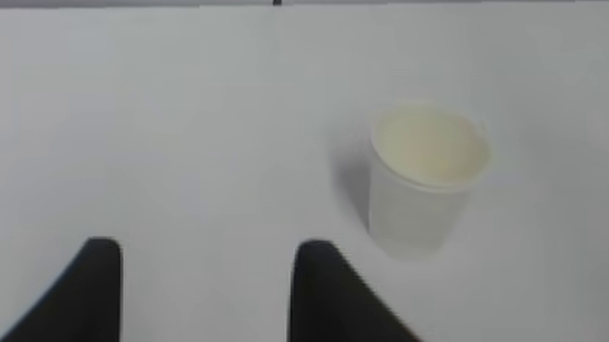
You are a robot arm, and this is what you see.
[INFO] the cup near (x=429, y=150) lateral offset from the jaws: Right by 131 millimeters
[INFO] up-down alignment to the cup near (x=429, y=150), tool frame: Down by 118 millimeters
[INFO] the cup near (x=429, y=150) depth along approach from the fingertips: 284 millimeters
